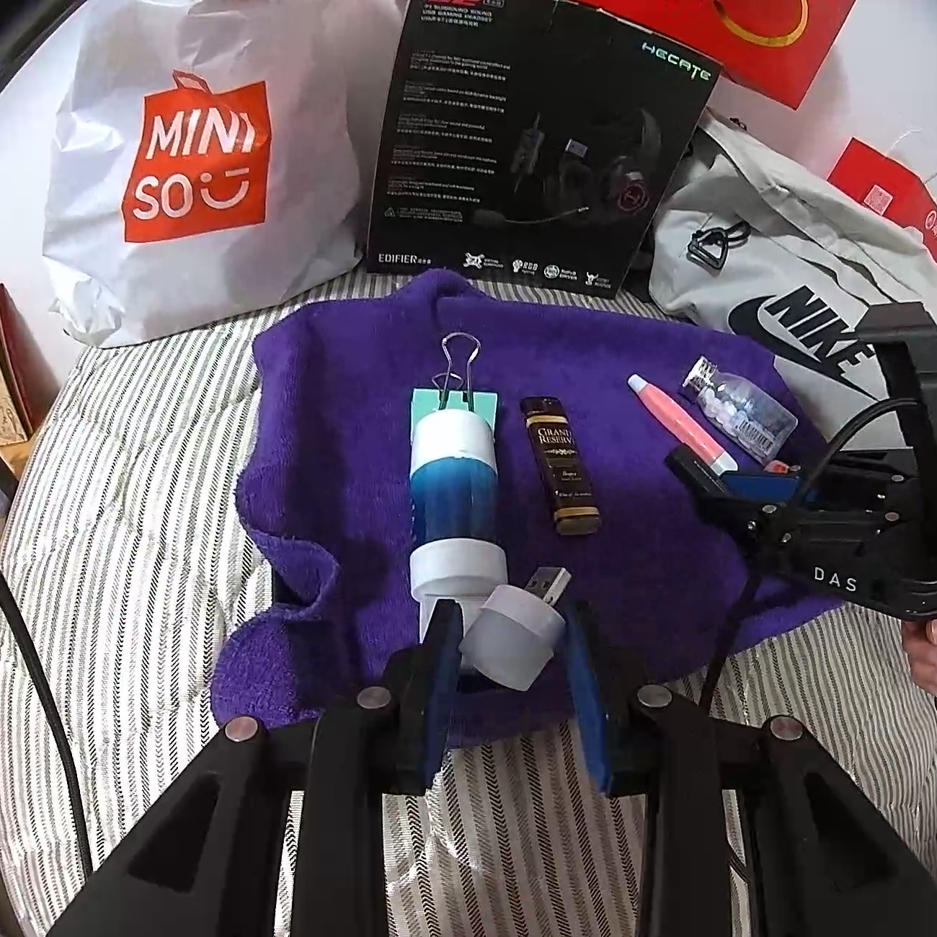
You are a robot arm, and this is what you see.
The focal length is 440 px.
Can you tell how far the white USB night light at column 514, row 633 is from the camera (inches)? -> approx. 4.1 inches
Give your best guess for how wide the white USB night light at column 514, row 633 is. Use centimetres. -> approx. 2.1 centimetres
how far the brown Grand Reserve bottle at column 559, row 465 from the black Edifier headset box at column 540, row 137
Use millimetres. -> approx. 217 millimetres
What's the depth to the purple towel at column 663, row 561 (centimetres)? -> approx. 20.3 centimetres
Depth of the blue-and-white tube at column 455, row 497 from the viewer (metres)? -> approx. 0.158 metres
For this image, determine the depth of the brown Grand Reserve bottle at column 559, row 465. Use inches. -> approx. 8.2 inches
